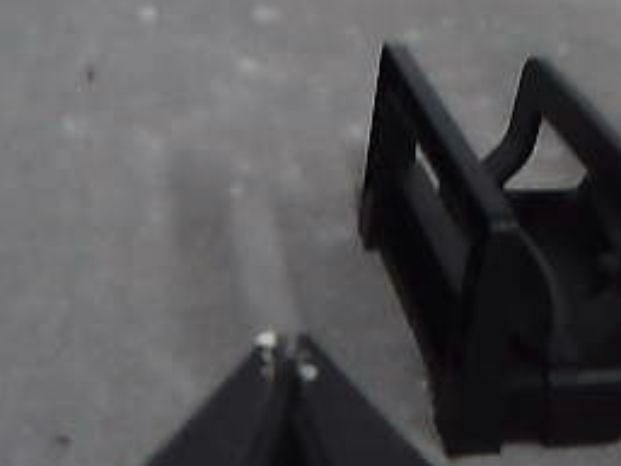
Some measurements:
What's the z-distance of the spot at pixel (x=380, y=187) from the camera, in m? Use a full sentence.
The estimated depth of the spot at pixel (x=380, y=187) from the camera is 0.393m.
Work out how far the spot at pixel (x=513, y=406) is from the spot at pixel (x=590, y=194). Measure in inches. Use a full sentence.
A string stretched from the spot at pixel (x=513, y=406) to the spot at pixel (x=590, y=194) would measure 4.7in.
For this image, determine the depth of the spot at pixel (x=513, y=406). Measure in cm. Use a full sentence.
The spot at pixel (x=513, y=406) lies at roughly 31.8cm from the camera.
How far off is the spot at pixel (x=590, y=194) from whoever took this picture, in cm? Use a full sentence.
The range from the camera to the spot at pixel (x=590, y=194) is 40.8cm.
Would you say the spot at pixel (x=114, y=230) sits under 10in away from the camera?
no
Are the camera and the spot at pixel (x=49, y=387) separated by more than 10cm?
yes
